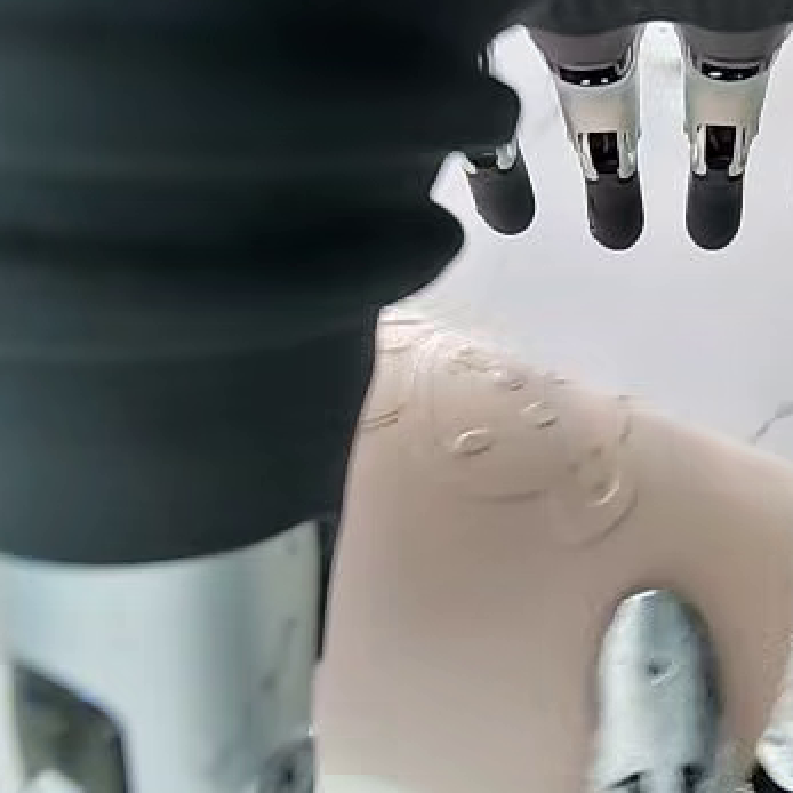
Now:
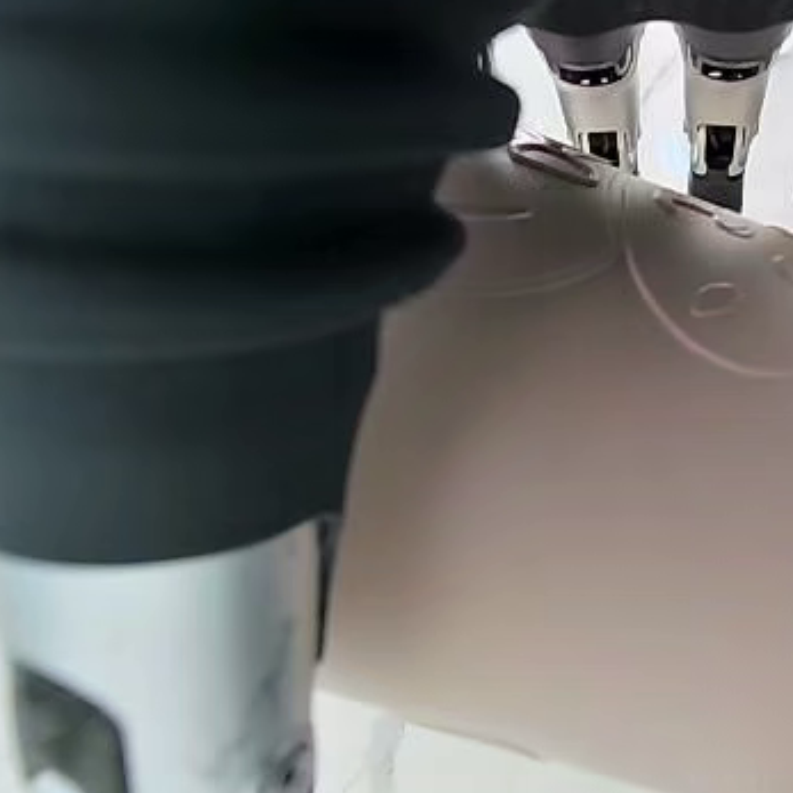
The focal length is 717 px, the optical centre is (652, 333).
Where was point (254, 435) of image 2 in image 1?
on the gripper
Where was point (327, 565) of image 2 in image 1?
on the gripper
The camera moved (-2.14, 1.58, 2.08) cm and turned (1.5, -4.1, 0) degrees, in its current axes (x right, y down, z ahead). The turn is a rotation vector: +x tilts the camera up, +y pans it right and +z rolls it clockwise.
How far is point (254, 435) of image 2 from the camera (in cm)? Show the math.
Match in image 1: it moves with the camera, so can't triangulate
Estimated depth ≈ 5.3 cm
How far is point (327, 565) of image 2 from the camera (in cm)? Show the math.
Match in image 1: it moves with the camera, so can't triangulate
Estimated depth ≈ 6.6 cm
